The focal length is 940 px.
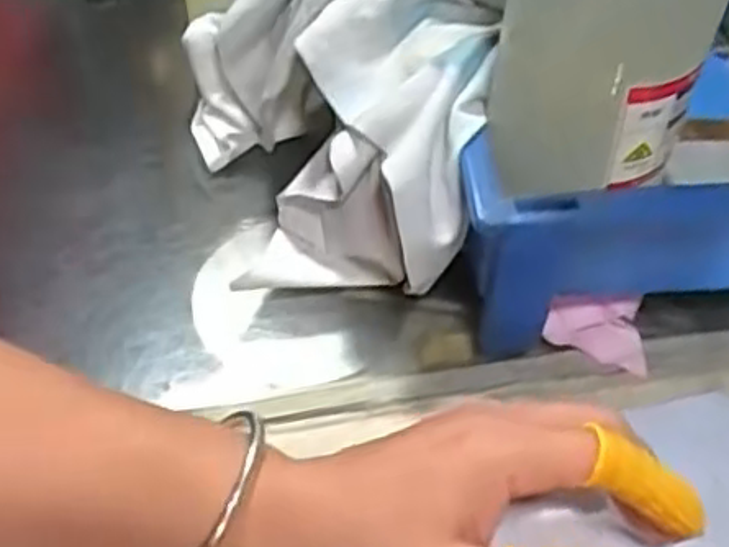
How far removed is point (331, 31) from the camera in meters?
0.380

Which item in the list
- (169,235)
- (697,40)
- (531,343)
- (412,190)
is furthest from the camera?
(169,235)

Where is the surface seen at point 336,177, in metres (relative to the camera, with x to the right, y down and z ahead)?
(-0.012, -0.040, 0.386)

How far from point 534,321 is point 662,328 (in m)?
0.069

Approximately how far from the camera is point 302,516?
0.280 metres

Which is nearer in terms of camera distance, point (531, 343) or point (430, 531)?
point (430, 531)

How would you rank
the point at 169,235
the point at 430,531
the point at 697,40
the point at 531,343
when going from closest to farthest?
the point at 430,531 → the point at 697,40 → the point at 531,343 → the point at 169,235

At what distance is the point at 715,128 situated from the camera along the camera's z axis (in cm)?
44.9

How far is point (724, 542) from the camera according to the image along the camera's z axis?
336 millimetres

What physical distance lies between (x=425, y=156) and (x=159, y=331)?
0.449 feet

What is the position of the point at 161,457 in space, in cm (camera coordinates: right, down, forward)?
(-6.2, 5.6, 28.6)

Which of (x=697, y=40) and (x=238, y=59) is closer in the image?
(x=697, y=40)

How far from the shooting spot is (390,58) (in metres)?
0.391

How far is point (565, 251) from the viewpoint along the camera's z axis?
0.344 metres

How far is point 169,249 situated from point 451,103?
0.154 meters

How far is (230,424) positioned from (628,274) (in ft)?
0.528

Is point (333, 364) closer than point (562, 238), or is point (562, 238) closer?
point (562, 238)

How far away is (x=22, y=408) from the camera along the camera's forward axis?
0.292m

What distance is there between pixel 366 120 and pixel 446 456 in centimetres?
15.1

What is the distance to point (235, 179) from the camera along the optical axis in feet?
1.480

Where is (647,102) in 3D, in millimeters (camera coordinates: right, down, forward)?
(93, -56, 306)

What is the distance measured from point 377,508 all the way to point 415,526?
0.039ft

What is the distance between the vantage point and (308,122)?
0.464m
